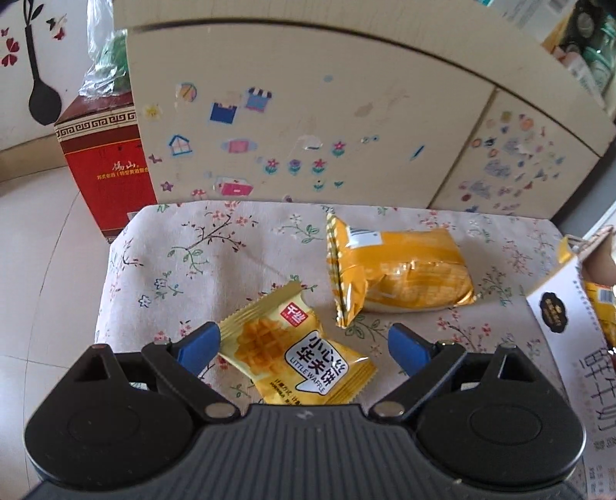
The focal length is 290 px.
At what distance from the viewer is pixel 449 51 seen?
0.14 m

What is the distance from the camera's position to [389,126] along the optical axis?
197mm

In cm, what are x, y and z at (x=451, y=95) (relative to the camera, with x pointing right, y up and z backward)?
(11.2, 12.4, -17.3)

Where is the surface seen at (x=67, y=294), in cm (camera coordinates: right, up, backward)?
(-48.0, -7.5, -42.9)

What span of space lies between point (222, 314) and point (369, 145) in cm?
16.7

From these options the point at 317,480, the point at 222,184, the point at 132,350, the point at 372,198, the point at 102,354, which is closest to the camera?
the point at 317,480

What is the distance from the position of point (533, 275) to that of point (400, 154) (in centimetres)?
21.5

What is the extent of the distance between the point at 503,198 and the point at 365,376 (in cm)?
27.6

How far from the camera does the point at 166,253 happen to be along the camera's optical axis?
0.20m

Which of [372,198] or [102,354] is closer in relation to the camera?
[102,354]

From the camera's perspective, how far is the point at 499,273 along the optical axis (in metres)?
0.24

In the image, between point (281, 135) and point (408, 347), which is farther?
point (281, 135)

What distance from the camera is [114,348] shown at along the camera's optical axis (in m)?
0.15

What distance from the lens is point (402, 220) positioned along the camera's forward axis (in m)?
0.26

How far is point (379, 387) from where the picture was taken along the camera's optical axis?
0.16 metres

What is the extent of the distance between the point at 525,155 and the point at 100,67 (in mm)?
568

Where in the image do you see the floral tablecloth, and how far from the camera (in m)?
(185, 262), 0.199 m

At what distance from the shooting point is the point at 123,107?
0.30 m
